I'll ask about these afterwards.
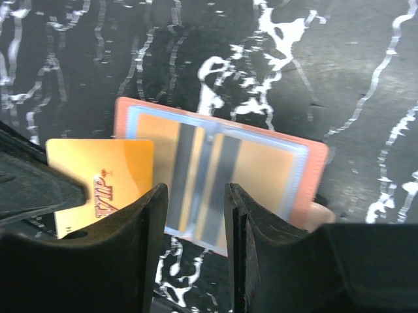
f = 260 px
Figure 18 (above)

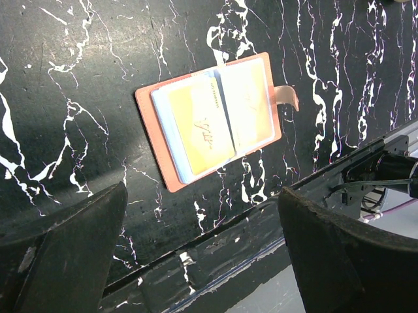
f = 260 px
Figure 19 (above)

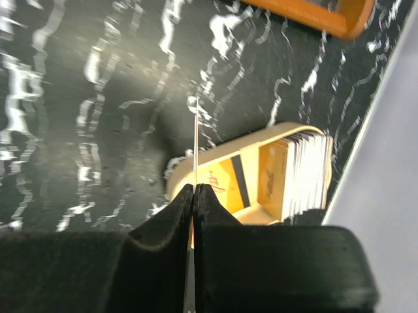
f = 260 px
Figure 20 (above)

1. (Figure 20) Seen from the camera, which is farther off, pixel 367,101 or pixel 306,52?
Pixel 367,101.
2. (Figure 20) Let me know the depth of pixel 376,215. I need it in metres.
0.364 meters.
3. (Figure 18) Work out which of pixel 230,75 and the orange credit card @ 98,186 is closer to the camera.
The orange credit card @ 98,186.
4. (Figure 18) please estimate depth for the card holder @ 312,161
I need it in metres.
0.167 meters.
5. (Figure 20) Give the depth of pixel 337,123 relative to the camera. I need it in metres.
0.342 meters.
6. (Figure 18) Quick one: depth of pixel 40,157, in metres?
0.132 meters.
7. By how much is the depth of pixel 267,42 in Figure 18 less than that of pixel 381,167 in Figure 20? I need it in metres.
0.206 meters.
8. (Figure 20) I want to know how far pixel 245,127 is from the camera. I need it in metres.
0.299 meters.
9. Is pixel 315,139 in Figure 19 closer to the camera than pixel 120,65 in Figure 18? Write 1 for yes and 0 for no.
0
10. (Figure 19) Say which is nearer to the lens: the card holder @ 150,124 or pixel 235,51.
The card holder @ 150,124.
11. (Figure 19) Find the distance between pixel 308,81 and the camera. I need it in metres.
0.334 meters.
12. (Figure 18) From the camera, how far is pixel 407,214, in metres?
0.160 meters.
